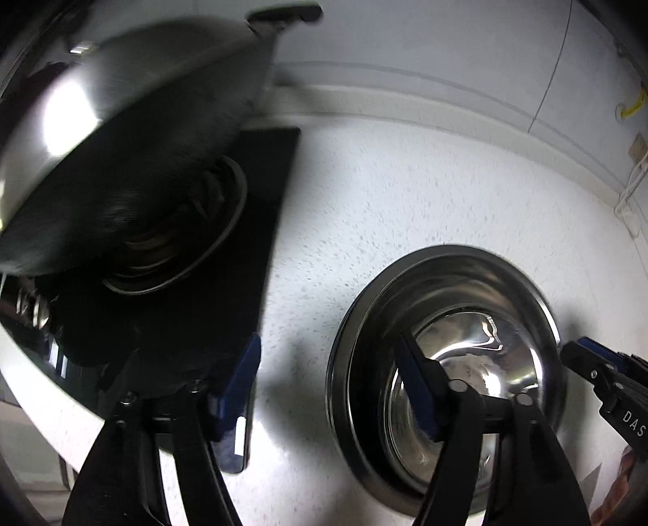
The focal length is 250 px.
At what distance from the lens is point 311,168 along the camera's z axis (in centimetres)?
27.3

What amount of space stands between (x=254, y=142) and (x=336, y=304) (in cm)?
25.1

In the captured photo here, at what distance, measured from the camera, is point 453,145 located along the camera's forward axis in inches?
12.40

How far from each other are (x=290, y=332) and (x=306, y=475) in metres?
0.112

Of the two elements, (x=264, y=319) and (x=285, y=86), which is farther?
(x=285, y=86)

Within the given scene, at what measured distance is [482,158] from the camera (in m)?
0.304

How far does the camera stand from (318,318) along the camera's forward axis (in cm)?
19.2

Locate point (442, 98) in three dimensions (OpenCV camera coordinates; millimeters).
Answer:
(208, -301, 309)

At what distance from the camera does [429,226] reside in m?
0.237

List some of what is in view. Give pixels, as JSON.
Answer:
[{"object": "dark wok", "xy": [121, 141]}, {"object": "black glass hob", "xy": [259, 226]}]

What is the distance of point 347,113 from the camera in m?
0.350

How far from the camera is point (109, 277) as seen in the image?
0.183 metres

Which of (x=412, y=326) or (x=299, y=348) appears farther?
(x=299, y=348)

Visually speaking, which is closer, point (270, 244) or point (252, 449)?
point (252, 449)

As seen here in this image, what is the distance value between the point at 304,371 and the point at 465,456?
0.468 ft

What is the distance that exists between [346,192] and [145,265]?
218 millimetres

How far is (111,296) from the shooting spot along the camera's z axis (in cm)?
17.9

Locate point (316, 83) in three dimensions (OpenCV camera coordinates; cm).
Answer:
(-0.9, -31.4, 32.1)
